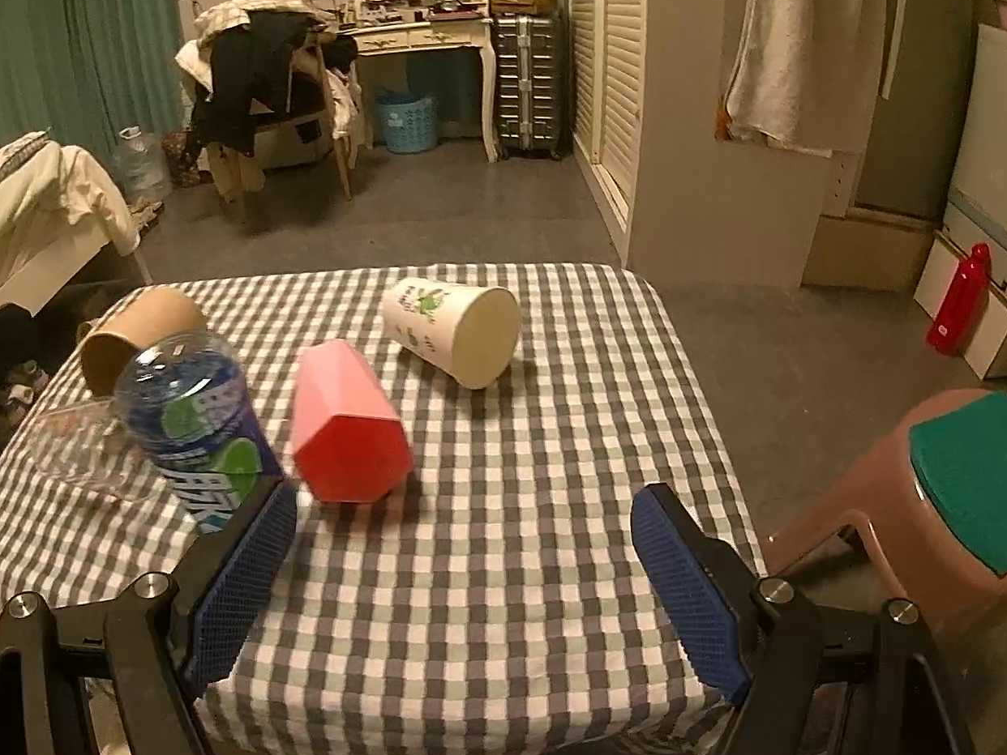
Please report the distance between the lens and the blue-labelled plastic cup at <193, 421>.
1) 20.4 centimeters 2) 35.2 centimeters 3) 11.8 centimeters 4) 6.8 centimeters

1

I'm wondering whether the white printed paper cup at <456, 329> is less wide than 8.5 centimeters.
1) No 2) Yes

2

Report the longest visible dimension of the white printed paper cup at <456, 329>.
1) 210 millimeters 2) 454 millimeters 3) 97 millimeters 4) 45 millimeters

3

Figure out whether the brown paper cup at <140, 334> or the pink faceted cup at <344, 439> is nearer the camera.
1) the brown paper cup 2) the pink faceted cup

2

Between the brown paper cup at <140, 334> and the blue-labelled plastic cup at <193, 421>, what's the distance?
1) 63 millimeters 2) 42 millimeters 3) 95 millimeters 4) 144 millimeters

4

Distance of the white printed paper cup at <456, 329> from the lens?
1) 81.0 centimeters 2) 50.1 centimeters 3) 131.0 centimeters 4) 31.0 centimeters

4

